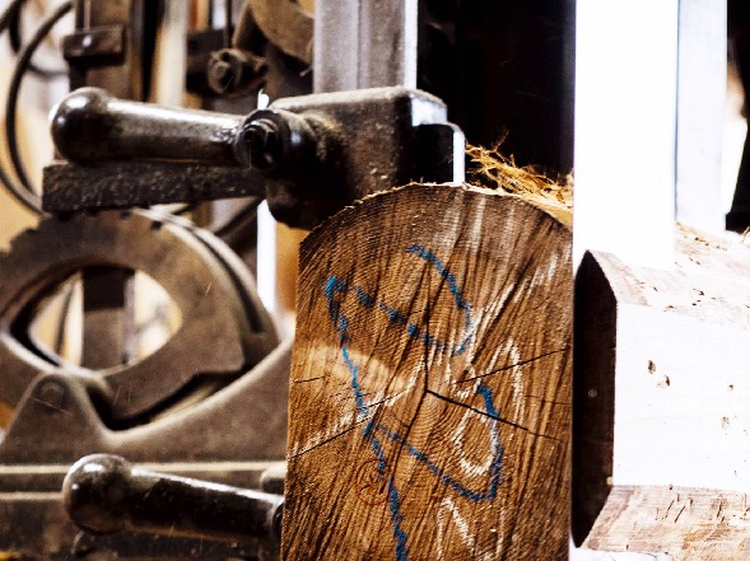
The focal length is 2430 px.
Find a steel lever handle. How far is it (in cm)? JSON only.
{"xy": [166, 503], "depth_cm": 234.2}
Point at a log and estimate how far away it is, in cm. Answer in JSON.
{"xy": [431, 407], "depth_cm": 207.0}
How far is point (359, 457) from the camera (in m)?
2.12
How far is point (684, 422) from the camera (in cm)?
201.2
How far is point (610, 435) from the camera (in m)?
1.96
